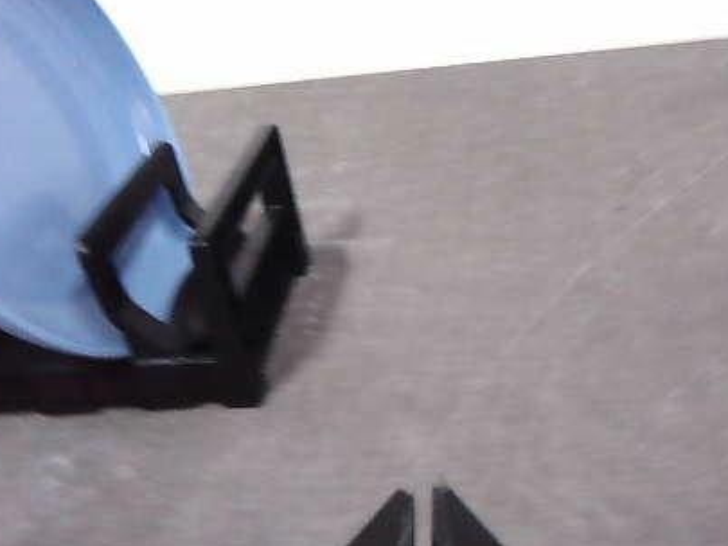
Depth ordering question: pixel (x=112, y=160) in front of pixel (x=583, y=88) relative to the camera? Answer yes or no.
=> yes
Tell me how far into the scene pixel (x=468, y=272) sits, measured from the camera. (Unit: mm)
=> approximately 405mm
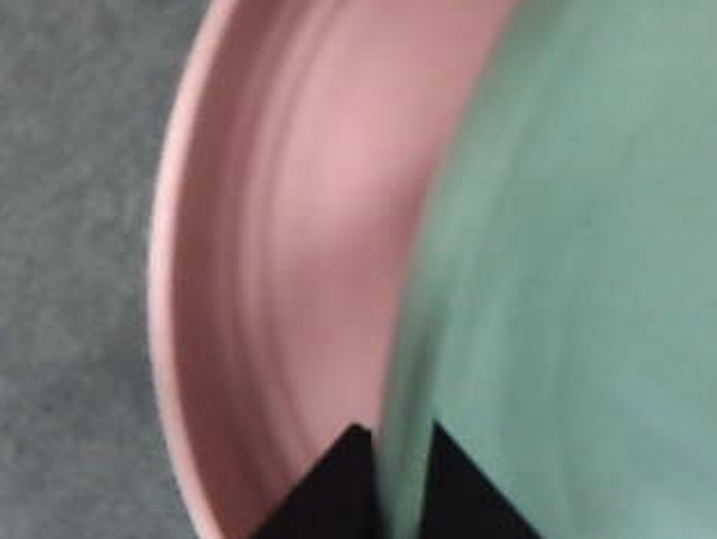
Depth ordering question: pixel (x=615, y=168) in front of pixel (x=177, y=361) relative to the camera? Answer yes or no.
=> yes
Tell me how far into the scene the pink plate @ (x=303, y=193) sits, measured from the camera. (Unit: mm)
=> approximately 183mm
